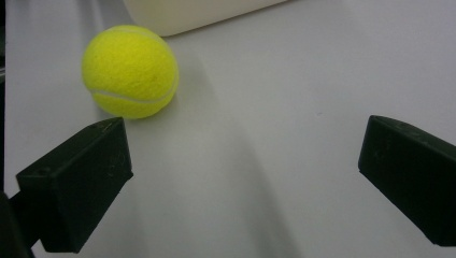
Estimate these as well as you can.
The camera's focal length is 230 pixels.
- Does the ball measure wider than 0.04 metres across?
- yes
